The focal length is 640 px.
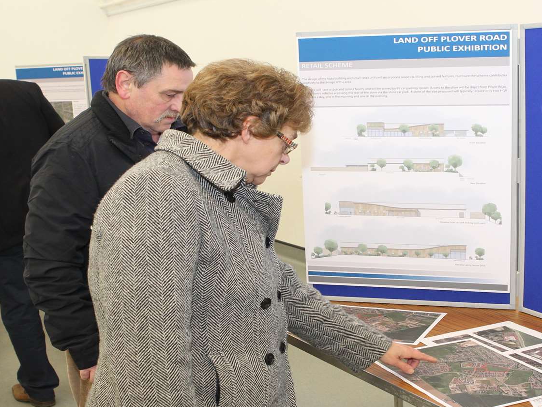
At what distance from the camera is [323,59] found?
7.12 feet

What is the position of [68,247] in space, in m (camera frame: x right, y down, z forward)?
(-0.55, 0.12, 1.78)

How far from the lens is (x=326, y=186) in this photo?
2.22 meters

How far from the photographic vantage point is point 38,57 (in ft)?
26.0

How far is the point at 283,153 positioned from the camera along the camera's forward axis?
4.33 feet

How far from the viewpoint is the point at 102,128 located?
1882 millimetres

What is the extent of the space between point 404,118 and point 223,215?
1055mm

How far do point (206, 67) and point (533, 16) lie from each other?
256 cm

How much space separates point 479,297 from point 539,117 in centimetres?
61

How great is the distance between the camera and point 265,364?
128 centimetres

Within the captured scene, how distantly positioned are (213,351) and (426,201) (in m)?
1.12

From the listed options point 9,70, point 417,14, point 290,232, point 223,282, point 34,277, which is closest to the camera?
point 223,282

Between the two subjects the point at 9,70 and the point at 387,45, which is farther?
the point at 9,70

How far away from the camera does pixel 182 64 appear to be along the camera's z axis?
1931 millimetres

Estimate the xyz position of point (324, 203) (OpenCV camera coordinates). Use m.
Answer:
(0.19, 0.00, 2.24)

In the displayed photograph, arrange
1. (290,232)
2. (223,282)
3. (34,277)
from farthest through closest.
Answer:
(290,232) > (34,277) > (223,282)

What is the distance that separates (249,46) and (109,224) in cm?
439

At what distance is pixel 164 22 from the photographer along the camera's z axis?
6.66 metres

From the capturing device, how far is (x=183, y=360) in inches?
44.4

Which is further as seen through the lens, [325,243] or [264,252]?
[325,243]

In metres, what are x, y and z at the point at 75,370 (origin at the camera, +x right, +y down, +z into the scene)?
(-0.63, 0.54, 2.13)

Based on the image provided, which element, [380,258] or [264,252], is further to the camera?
[380,258]

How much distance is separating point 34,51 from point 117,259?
294 inches
